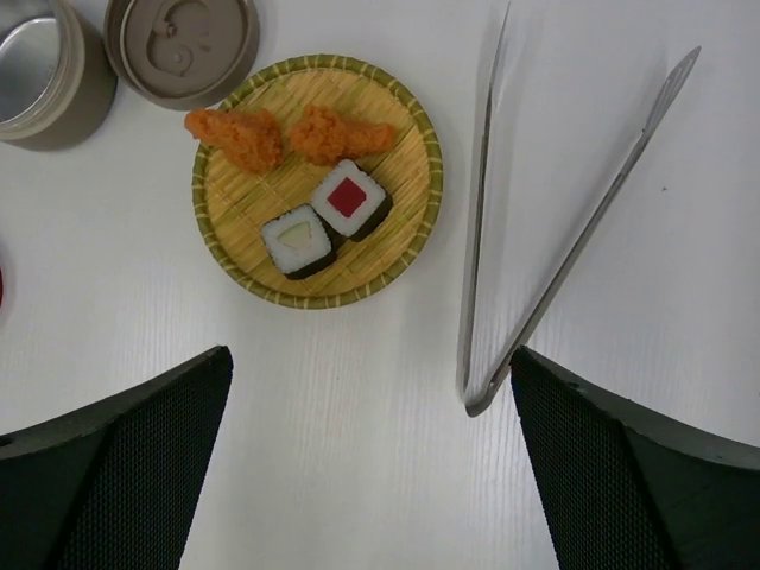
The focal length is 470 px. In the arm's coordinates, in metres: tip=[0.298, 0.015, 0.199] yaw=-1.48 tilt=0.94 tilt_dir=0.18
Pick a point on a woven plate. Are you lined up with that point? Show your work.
Woven plate: pixel (233, 201)
Where the gripper would land if lowered vertically: (401, 333)
Offset right in the image ≈ -0.122 m
Offset up in the image ≈ 0.095 m
Image right, in the arm's axes = (cos(yaw), sin(yaw)) = (cos(-1.48), sin(-1.48)) = (0.091, -0.996)
Image up, in the arm's axes = (-sin(yaw), cos(yaw)) = (0.996, 0.091)
Move = offset right × image right + offset up × image up = -0.122 × (0.091, -0.996) + 0.095 × (0.996, 0.091) = (0.084, 0.130) m
New position = tip + move = (0.298, 0.015) + (0.084, 0.130) = (0.382, 0.145) m
Length of the move = √(0.084² + 0.130²) = 0.155 m
Lined up (within 0.02 m)? 0.155 ≥ 0.02, so no
